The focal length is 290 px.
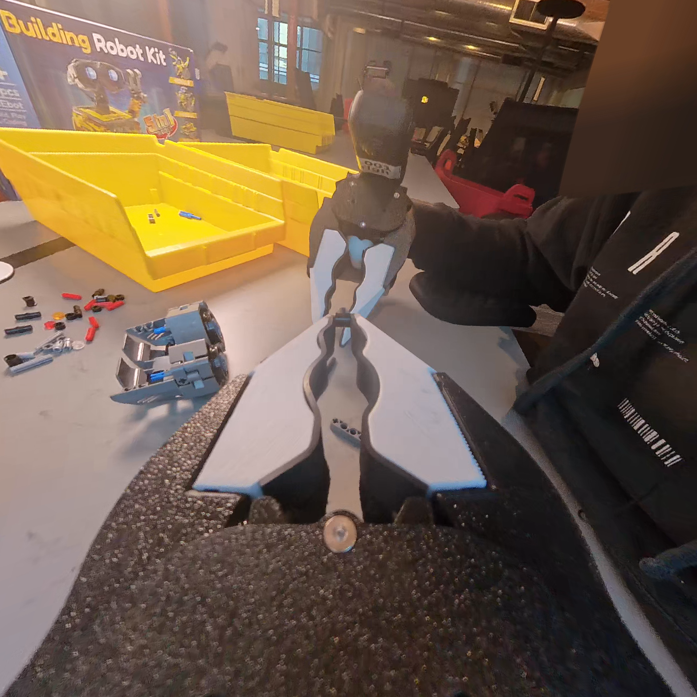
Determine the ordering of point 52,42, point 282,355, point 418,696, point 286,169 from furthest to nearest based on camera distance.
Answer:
point 286,169 → point 52,42 → point 282,355 → point 418,696

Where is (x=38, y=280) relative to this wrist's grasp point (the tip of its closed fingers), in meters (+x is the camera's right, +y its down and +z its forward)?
(-0.326, -0.057, 0.154)

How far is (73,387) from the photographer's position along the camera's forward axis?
0.717ft

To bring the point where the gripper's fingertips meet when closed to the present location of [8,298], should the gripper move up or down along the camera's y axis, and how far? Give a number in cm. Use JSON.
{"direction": "up", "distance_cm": 3.3}

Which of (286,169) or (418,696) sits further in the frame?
(286,169)

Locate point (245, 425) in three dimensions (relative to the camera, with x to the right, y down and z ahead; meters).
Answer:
(-0.027, 0.021, 0.078)

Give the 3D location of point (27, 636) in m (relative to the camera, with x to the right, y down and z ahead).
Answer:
(-0.136, 0.122, 0.124)

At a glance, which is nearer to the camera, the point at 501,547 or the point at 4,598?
the point at 501,547

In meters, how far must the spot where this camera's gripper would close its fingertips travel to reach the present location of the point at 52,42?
0.610

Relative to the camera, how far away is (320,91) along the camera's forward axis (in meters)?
4.288

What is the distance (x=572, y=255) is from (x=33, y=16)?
2.384 feet

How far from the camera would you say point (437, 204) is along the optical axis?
14.52 inches

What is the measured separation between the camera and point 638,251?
0.751 ft

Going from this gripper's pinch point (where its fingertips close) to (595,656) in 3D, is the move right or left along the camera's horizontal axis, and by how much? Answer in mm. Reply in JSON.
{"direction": "right", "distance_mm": 33}

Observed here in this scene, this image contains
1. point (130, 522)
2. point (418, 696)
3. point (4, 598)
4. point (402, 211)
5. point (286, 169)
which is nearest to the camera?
point (418, 696)

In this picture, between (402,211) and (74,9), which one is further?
(74,9)

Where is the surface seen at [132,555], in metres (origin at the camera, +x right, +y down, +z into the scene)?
(-0.039, 0.037, 0.052)

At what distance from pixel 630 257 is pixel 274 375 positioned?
29.6cm

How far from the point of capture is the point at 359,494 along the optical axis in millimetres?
194

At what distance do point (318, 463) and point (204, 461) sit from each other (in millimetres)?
27

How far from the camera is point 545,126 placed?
1076 millimetres

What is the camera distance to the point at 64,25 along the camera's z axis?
1.297 feet

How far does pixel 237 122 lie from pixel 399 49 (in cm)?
518.4

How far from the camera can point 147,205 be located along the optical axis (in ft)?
1.665

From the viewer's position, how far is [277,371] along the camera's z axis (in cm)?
9.7

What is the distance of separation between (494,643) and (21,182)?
1.860ft

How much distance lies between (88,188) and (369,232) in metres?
0.258
